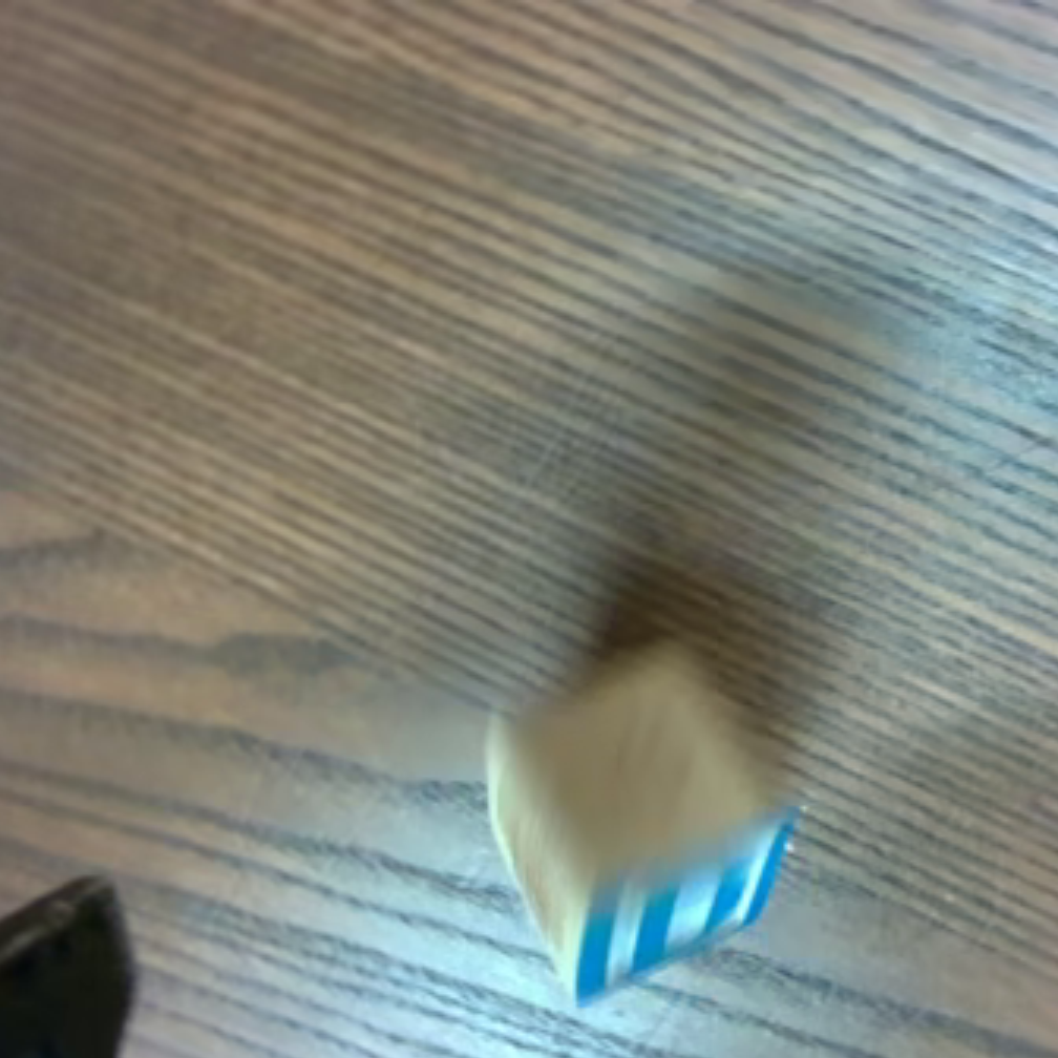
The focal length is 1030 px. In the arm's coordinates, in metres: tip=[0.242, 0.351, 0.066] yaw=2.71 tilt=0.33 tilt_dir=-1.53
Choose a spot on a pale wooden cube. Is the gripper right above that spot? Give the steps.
Pale wooden cube: pixel (640, 820)
Going straight down, the gripper lands at: (652, 796)
Gap right in the picture ~ -0.002 m
Gap up in the picture ~ -0.003 m
Picture right, in the arm's axes = (cos(yaw), sin(yaw)) = (cos(2.71), sin(2.71)) = (-0.908, 0.418)
Picture up, in the arm's axes = (-sin(yaw), cos(yaw)) = (-0.418, -0.908)
Move = gap right * picture right + gap up * picture up = -0.002 * (-0.908, 0.418) + (-0.003) * (-0.418, -0.908) = (0.003, 0.002) m
Target = tip + move = (0.242, 0.351) + (0.003, 0.002) = (0.245, 0.353) m
Length of the move = sqrt(0.003**2 + 0.002**2) = 0.004 m
Lined up (within 0.02 m)? 0.004 < 0.02, so yes
